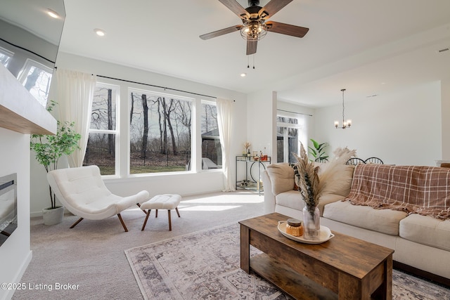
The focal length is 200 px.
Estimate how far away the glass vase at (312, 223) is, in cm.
135.4
